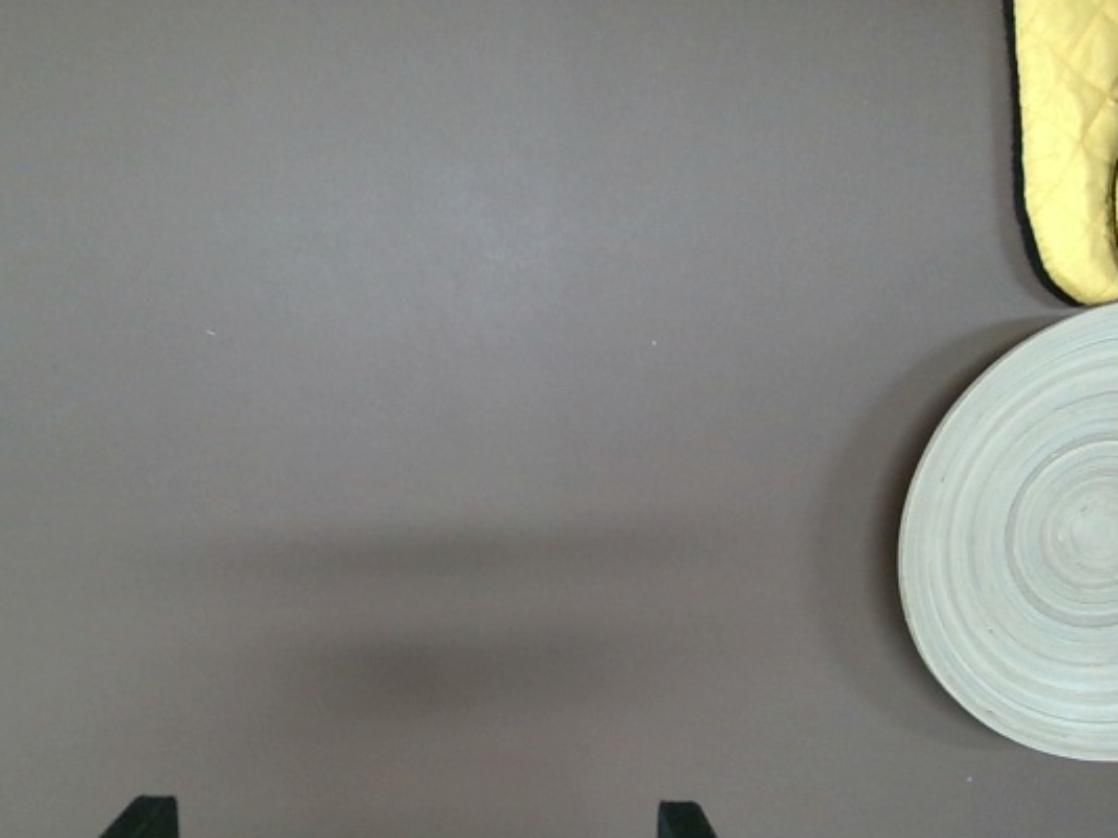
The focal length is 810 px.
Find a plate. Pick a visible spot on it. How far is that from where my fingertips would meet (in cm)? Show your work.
Where the fingertips would meet: pixel (421, 816), depth: about 16.4 cm
Plate: pixel (1016, 542), depth: about 52.6 cm
Ahead = object depth - fingertip depth = 52.6 - 16.4 = 36.2 cm
Right of the fingertips: about 36.7 cm
Down from the fingertips: about -4.2 cm
Total distance = sqrt(ahead^2 + right^2 + down^2) = sqrt(36.2^2 + 36.7^2 + (-4.2)^2) = 51.7 cm
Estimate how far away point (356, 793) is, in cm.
56.4
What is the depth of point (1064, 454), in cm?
51.9
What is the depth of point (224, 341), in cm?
51.2
